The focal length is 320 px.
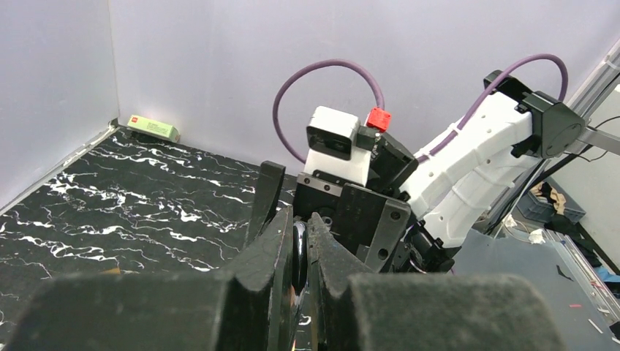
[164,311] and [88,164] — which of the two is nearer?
[164,311]

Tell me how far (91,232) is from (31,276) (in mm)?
105

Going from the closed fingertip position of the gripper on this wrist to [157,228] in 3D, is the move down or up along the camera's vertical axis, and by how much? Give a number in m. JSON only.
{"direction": "down", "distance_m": 0.078}

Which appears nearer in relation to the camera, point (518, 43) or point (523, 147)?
point (523, 147)

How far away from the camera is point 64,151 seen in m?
0.688

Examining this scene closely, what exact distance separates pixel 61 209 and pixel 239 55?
475 millimetres

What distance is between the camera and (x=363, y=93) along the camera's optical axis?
72.7cm

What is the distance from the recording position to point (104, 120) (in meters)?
0.802

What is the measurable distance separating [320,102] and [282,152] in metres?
0.174

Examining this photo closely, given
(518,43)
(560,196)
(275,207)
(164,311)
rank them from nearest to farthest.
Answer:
(164,311)
(275,207)
(518,43)
(560,196)

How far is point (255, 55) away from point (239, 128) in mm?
191

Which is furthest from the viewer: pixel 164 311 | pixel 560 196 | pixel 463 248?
pixel 560 196

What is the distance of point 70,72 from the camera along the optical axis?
65.3 centimetres

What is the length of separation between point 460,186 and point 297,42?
0.449 metres

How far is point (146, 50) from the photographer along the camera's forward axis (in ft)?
2.434

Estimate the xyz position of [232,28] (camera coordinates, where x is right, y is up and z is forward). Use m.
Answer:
(-0.158, 0.329, 0.689)

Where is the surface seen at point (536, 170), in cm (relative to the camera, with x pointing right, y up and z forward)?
(54.3, 1.8, 73.2)

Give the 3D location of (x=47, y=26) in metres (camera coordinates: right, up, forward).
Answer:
(-0.471, 0.278, 0.573)

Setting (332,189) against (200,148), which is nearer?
(332,189)

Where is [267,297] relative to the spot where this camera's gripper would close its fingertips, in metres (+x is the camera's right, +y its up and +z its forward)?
(-0.003, -0.001, -0.101)

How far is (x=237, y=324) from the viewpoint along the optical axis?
41 millimetres

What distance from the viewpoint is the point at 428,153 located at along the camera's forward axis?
15.83 inches

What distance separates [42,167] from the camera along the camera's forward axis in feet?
2.083

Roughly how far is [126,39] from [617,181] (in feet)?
10.097

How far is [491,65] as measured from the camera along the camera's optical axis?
25.86 inches

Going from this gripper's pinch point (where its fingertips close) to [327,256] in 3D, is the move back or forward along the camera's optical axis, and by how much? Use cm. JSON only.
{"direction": "back", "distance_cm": 6.1}

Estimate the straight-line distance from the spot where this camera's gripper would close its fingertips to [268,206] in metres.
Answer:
0.132
